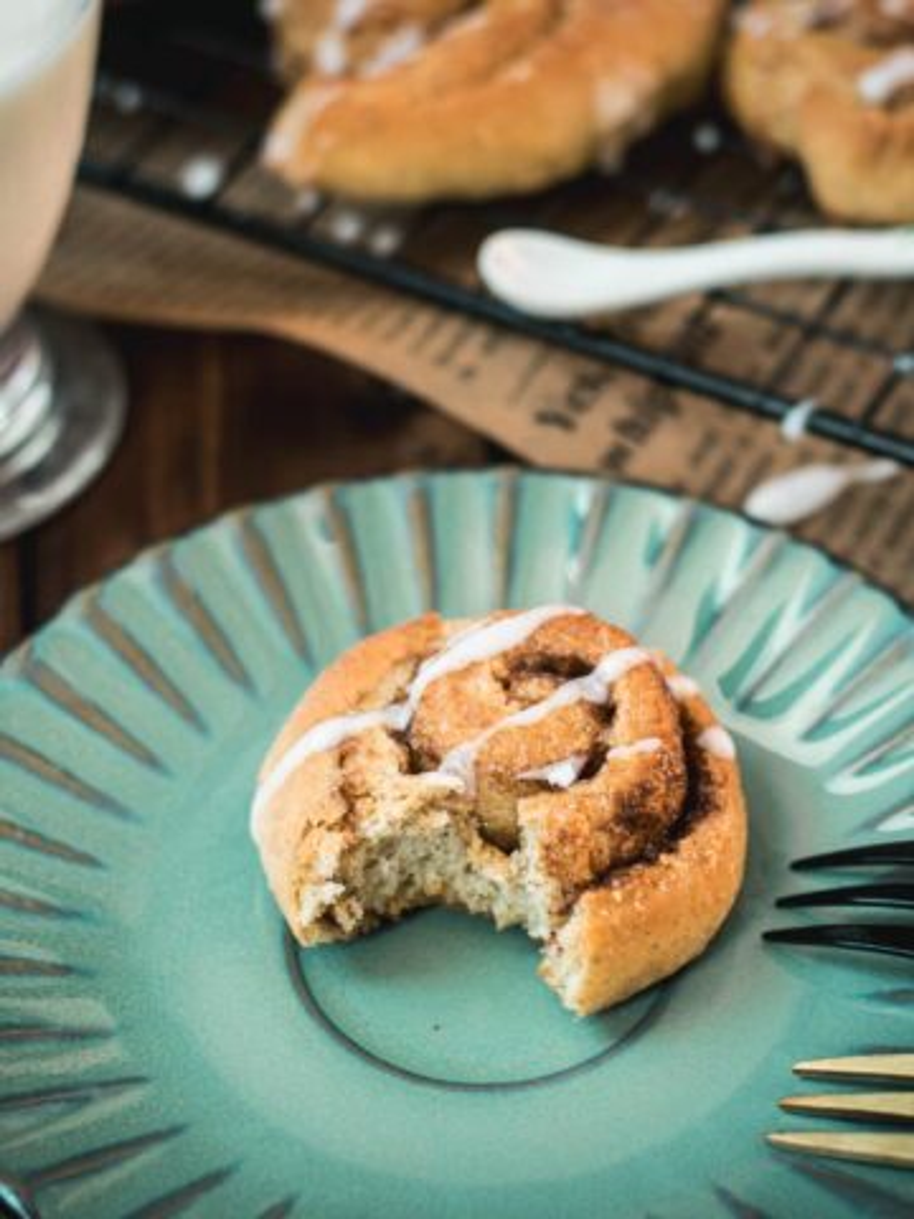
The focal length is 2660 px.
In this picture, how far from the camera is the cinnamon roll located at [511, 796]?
Approximately 44 cm.
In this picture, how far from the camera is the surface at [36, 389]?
Approximately 60 cm.
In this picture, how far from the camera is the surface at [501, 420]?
Approximately 58 cm.
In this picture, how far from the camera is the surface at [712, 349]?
Approximately 59 cm.
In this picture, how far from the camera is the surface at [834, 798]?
Approximately 45 cm.
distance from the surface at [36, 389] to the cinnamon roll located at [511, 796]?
Approximately 21 cm.
